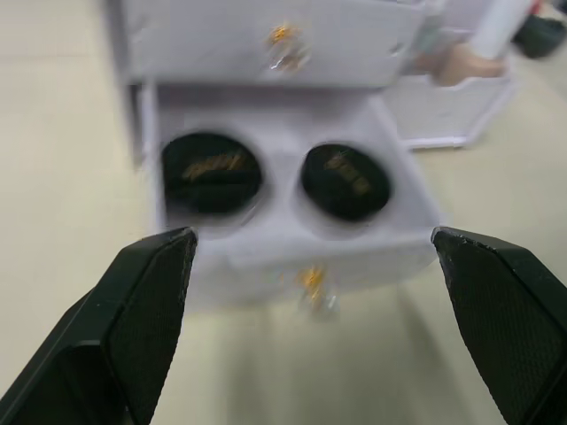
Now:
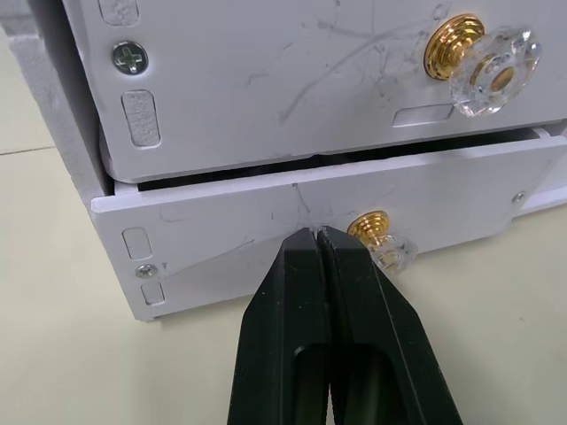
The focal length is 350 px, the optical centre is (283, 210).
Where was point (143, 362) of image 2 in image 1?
[134, 172]
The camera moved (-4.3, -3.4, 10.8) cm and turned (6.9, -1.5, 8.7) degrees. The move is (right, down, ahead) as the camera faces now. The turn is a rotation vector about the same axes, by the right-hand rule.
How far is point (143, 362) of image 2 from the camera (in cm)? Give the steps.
Match in image 1: (134, 172)
Lens distortion: small
With the camera's turn undone = (134, 172) rotated by (-6.9, 1.5, -8.7) degrees = (144, 236)
Parallax in y = 236 - 362 = -126 px
Pixels from centre = 236 - 210 = 26 px
Depth = (focal length · move down - pixels from centre · move ahead) / parallax = (350 · (-3.4) - 26 · 10.8) / (-126) = (-1190 - 280.8) / (-126) = -1470.8 / (-126) = 11.7 cm
